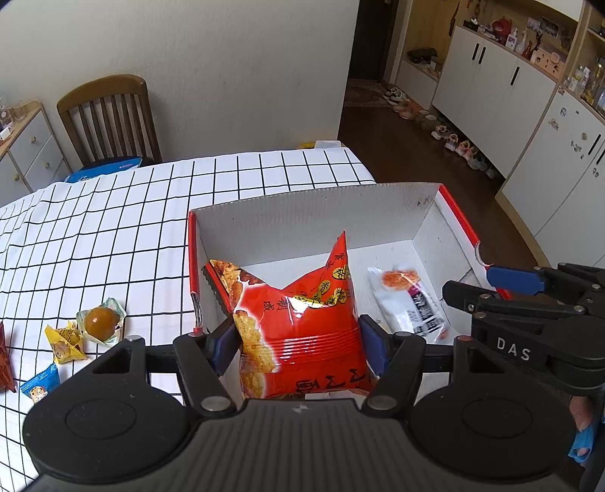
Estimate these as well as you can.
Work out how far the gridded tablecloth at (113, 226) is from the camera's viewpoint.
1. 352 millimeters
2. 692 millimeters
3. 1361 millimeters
1

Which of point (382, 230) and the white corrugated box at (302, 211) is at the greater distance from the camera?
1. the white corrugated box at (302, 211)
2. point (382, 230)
2

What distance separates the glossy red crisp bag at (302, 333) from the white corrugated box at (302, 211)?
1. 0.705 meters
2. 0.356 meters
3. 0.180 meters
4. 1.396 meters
3

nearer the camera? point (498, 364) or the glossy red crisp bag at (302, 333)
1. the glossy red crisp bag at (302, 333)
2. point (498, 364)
2

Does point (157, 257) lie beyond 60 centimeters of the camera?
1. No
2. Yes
1

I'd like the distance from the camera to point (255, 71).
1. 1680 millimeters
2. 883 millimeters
2

